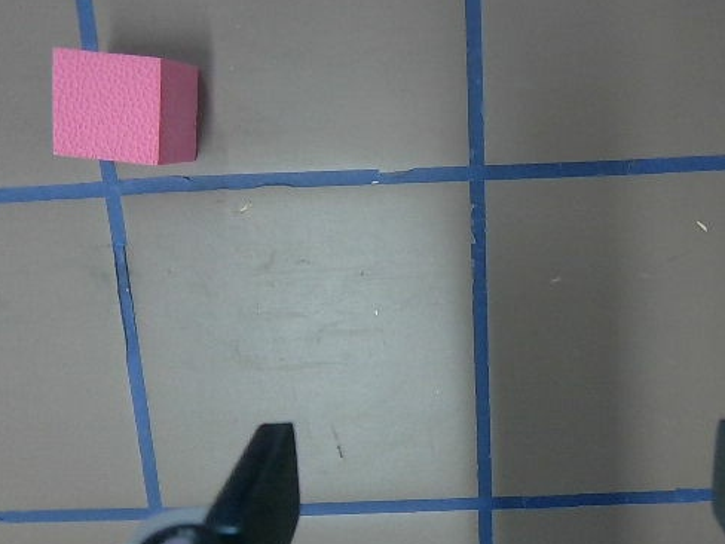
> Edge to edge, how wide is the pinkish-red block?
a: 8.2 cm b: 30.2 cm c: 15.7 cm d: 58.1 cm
a: 8.2 cm
